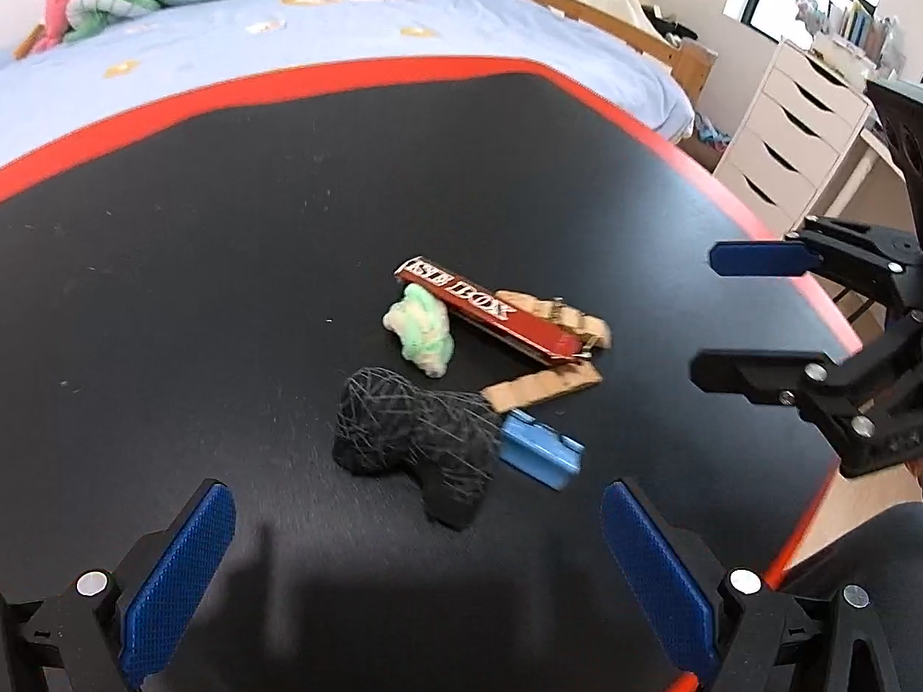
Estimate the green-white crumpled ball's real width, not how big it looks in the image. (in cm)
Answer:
3.2
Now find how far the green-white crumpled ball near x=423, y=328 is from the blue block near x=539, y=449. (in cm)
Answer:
6.6
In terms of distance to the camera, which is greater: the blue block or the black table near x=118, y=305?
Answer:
black table
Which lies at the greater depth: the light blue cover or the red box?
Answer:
light blue cover
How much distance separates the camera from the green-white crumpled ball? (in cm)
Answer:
18.3
